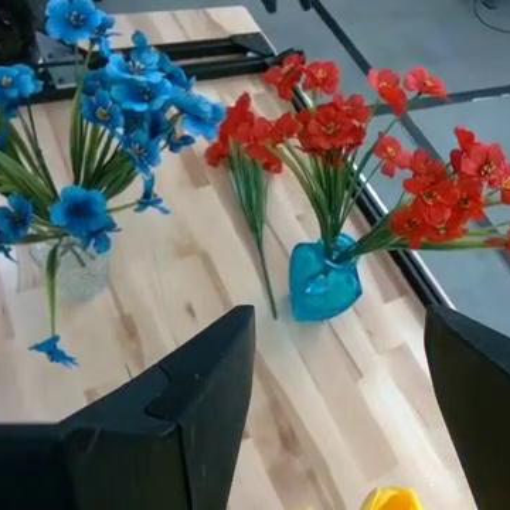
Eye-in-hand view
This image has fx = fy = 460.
how far is the blue vase at column 325, row 282 in front of gripper along the direction its pointing
Give it in meters. Round it.

About 0.34 metres, forward only.

Gripper-to-blue flower at column 63, row 27 alignment offset, please. Give it in meters. Round it.

Slide 0.17 metres to the left and 0.09 metres up.

Looking down the gripper's axis, how far ahead of the tips is the blue flower at column 63, row 27? Give it in meters. Round it.

Close to 0.23 metres.

